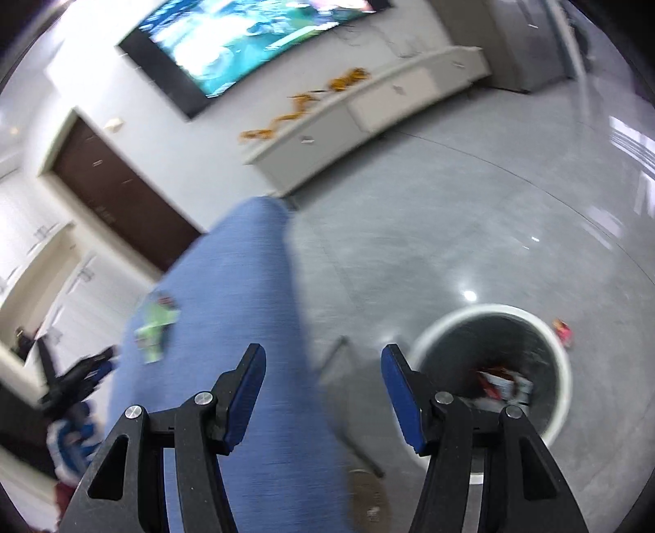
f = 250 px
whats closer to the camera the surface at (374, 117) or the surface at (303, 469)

the surface at (303, 469)

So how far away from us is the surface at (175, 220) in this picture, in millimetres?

around 2040 millimetres

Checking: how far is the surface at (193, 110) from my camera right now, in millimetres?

around 1033 millimetres

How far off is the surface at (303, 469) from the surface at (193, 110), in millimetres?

around 1611 millimetres

